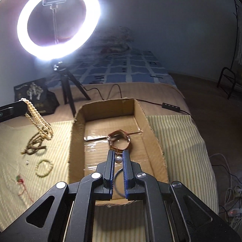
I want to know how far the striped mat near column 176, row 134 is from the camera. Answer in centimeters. About 30.0 cm from the camera.
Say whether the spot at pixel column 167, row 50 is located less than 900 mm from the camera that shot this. Nope
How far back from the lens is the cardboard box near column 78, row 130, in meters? It's roughly 0.281 m from the lens.
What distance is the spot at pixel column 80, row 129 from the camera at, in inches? It's about 11.6 in away.
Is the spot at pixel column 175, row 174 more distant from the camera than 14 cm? Yep
